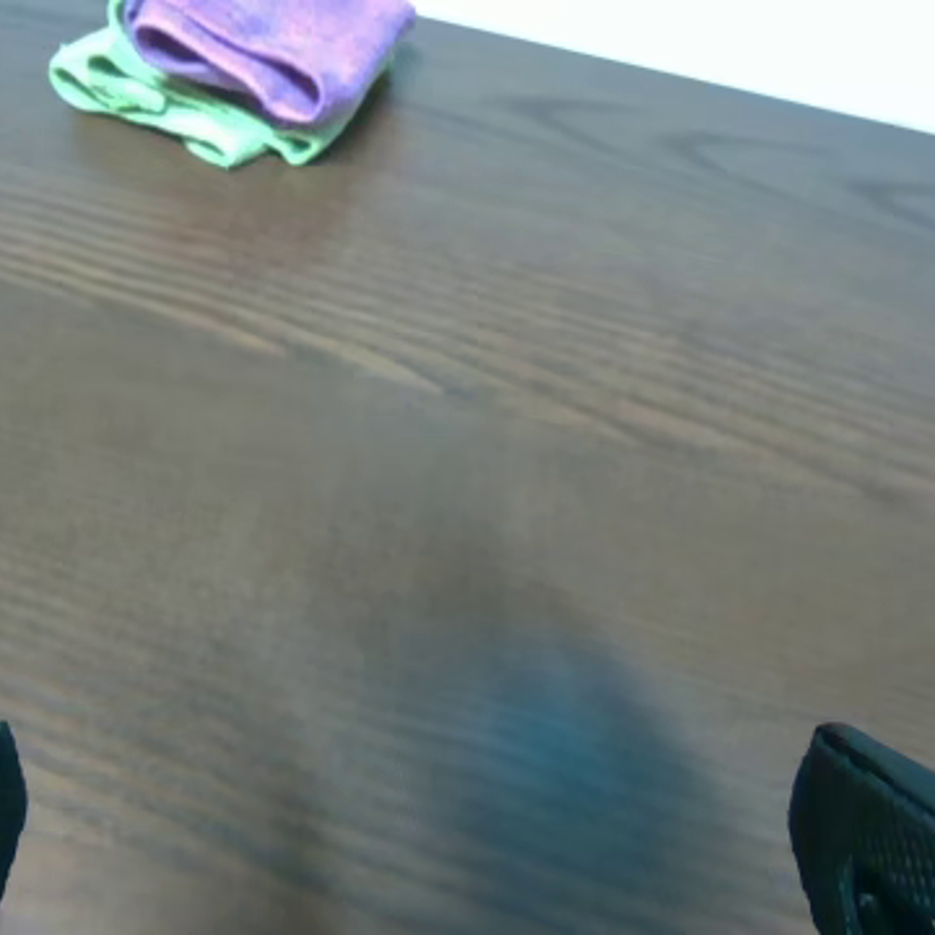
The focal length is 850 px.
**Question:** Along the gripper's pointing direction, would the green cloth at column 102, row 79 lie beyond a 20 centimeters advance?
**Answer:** Yes

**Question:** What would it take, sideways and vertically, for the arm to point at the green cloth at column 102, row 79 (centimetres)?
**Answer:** Left by 14.0 centimeters / up by 6.3 centimeters

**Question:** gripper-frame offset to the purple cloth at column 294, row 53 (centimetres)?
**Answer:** Left by 4.7 centimeters / up by 7.4 centimeters / forward by 34.4 centimeters

